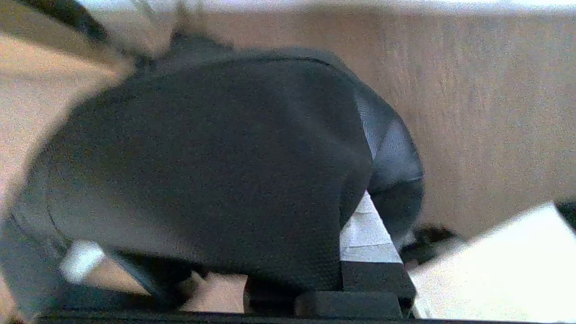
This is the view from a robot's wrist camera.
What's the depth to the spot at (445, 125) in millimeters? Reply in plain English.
The camera depth at the spot at (445, 125) is 864 mm.
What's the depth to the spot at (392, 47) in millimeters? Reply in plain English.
The camera depth at the spot at (392, 47) is 781 mm.
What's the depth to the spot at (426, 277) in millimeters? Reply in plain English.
The camera depth at the spot at (426, 277) is 500 mm.
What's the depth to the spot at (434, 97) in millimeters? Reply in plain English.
The camera depth at the spot at (434, 97) is 841 mm.
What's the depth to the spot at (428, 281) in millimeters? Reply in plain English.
The camera depth at the spot at (428, 281) is 491 mm.
